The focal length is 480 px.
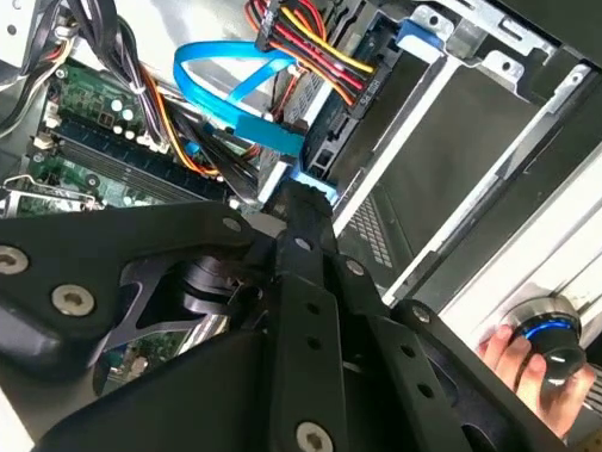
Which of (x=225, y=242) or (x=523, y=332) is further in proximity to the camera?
(x=523, y=332)

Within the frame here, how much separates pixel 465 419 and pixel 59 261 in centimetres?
8.8

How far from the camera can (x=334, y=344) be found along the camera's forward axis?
8.5 cm

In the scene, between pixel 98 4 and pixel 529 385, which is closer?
pixel 98 4

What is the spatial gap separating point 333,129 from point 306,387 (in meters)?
0.16

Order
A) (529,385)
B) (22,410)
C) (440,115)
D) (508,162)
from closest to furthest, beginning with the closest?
(22,410), (508,162), (440,115), (529,385)

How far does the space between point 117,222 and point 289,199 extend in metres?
0.07

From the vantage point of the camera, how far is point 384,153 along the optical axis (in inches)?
8.49

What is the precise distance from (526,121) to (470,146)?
0.04 meters

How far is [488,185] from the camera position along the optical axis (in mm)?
212

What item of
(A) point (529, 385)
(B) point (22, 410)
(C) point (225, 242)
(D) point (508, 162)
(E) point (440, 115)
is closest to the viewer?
(B) point (22, 410)

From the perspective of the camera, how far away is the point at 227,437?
65 mm

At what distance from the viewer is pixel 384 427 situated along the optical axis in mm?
82

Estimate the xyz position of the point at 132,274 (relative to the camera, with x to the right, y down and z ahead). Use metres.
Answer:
(-0.032, 0.009, 0.087)

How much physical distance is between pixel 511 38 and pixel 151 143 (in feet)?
0.78

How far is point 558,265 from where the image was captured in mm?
453

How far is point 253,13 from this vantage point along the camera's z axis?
7.94 inches

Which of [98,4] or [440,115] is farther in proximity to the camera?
[440,115]

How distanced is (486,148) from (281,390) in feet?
0.70

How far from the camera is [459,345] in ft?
0.37

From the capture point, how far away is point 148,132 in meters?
0.30

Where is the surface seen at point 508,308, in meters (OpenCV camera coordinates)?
(0.205, 0.082, 0.480)

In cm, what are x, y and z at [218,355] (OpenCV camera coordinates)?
(-1.4, 2.2, 7.8)
